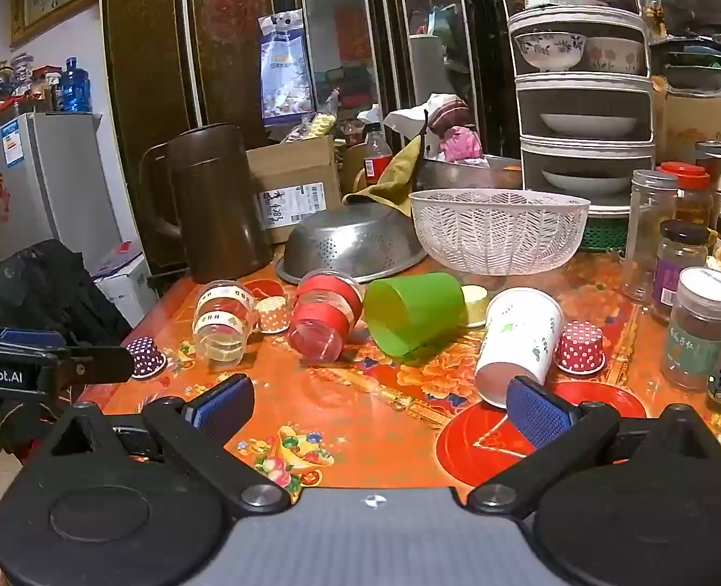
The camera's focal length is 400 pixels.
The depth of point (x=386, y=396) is 0.333 m.
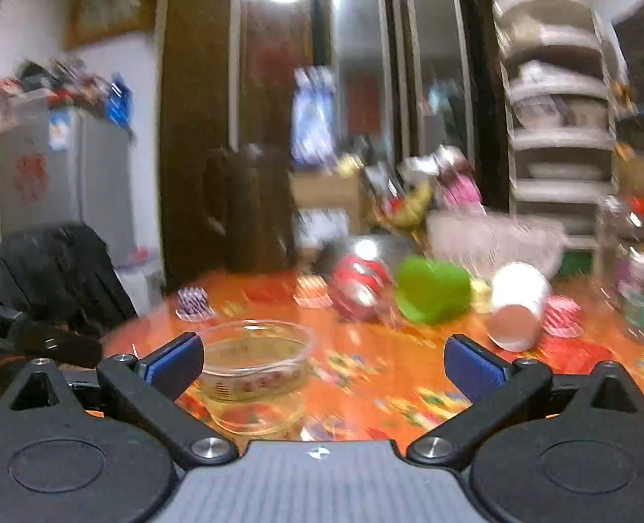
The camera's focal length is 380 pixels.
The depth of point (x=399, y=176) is 0.919 m.
